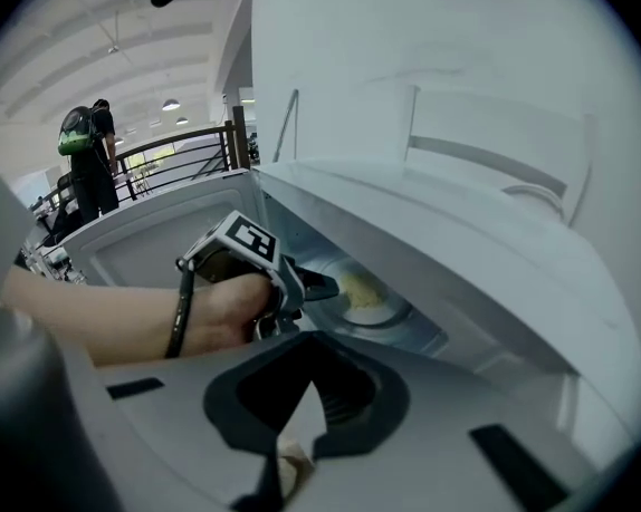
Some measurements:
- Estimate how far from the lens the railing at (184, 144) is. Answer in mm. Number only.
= 1610
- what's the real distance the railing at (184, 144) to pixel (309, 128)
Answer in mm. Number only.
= 2262
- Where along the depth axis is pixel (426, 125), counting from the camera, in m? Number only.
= 0.259
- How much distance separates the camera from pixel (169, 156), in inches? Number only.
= 60.4
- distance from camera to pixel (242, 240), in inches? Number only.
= 5.7
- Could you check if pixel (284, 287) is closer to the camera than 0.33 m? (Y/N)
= Y
